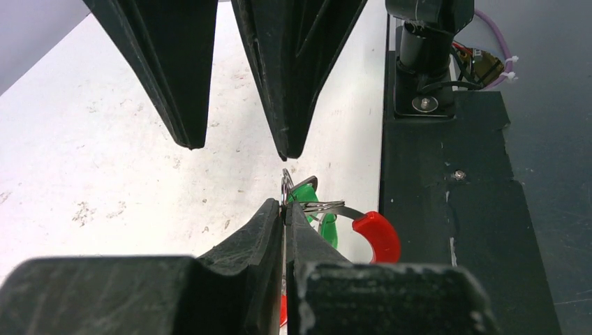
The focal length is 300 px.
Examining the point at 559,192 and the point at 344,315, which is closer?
the point at 344,315

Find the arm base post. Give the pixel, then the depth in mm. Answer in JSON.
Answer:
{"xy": [422, 63], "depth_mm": 379}

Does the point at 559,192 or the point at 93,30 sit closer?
the point at 559,192

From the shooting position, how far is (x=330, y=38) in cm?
11.8

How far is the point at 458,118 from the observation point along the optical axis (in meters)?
0.36

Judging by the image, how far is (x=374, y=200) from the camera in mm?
315

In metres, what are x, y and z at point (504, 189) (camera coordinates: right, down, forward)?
(0.210, 0.018, 0.299)

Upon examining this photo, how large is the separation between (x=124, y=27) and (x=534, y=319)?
32.4cm

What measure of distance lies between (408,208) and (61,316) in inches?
12.12

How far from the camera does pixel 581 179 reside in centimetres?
29.2

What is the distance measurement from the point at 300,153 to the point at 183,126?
5.4cm

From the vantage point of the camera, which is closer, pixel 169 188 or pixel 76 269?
pixel 76 269

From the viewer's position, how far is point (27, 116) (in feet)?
1.68

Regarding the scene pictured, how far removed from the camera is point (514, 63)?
39.9 centimetres

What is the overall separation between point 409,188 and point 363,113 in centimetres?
12.3

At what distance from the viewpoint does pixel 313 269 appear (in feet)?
0.11

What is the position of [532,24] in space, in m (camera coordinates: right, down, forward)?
(0.351, -0.217, 0.440)

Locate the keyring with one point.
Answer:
[328, 206]

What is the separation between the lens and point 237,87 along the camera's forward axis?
1.520 ft
